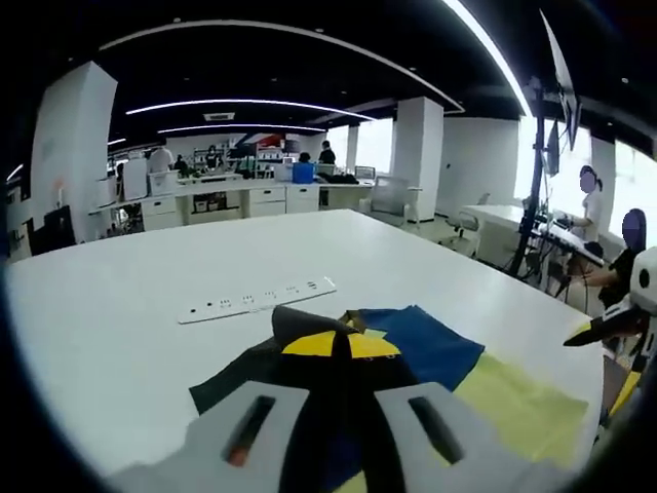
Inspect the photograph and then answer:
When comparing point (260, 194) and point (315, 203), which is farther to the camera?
point (315, 203)

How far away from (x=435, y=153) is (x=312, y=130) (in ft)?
12.539

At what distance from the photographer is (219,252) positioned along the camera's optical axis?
51.8 cm

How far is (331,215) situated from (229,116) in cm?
593.5

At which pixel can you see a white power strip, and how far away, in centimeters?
(256,300), 34.8 centimeters

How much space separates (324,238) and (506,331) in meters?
0.550

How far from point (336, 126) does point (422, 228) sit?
424.8 centimetres

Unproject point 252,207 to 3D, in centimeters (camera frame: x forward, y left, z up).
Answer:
(206.3, 87.5, 33.4)

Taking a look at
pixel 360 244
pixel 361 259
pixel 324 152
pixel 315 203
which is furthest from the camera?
pixel 324 152

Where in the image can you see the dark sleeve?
(298, 320)

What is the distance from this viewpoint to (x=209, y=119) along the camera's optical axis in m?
4.586

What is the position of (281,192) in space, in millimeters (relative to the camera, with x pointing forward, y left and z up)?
(2191, 594, 508)

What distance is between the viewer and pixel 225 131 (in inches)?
204.40

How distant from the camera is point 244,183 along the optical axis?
7.843 ft

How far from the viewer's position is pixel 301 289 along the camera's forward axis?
0.396m

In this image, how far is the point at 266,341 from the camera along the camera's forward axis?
256mm

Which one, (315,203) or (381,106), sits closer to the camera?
(315,203)

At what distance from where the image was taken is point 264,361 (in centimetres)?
22.0

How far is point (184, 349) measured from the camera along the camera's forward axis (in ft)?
0.692
